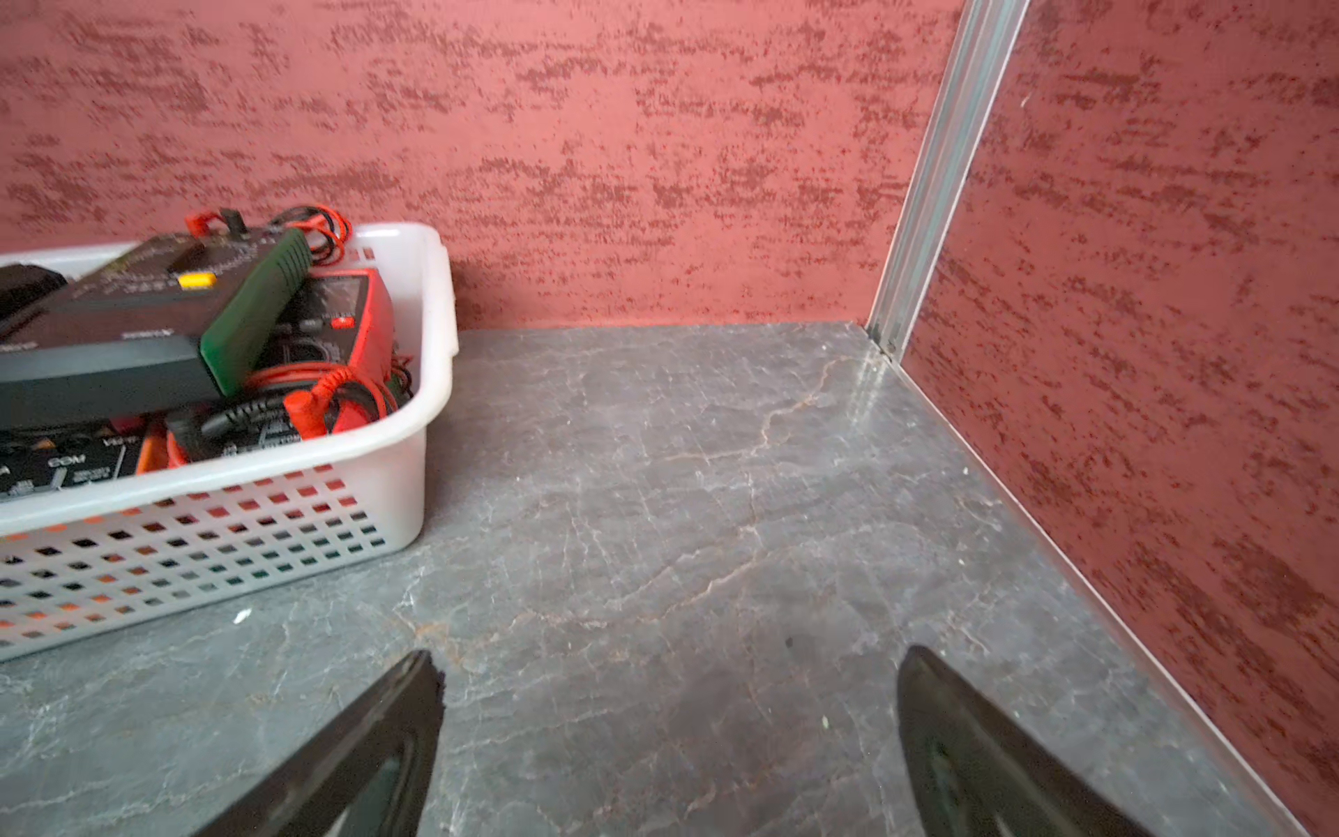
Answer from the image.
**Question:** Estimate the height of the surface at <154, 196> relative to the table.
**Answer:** about 106 mm

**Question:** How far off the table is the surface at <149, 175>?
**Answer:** about 122 mm

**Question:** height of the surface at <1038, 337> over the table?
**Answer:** about 59 mm

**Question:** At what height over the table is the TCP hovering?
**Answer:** about 131 mm

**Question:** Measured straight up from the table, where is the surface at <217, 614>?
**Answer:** about 0 mm

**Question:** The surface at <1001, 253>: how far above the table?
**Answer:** about 95 mm

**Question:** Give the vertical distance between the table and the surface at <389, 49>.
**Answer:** about 208 mm

